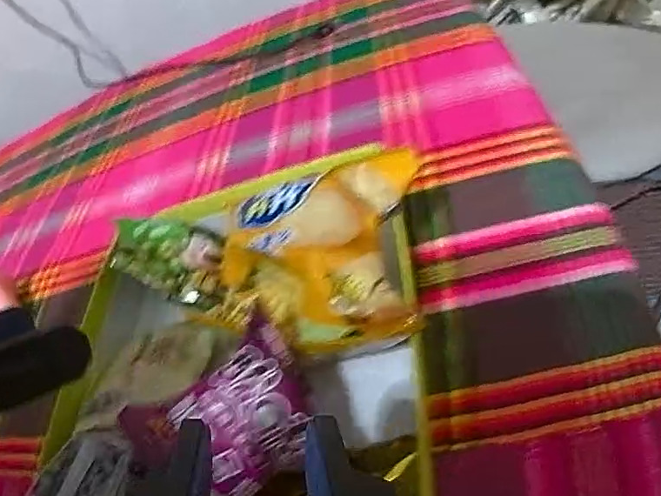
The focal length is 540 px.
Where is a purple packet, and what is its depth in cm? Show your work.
Position in the image: (254, 411)
Opposite edges: (197, 382), (266, 481)
Apparent size = sqrt((266 - 197)^2 + (481 - 382)^2) = 121 px
Real size: about 3.8 cm
Depth = focal length * real size / apparent size = 540 * 3.8 / 121 = 17.0 cm
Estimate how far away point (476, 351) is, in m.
0.188
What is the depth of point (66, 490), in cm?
18.0
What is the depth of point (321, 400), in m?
0.204
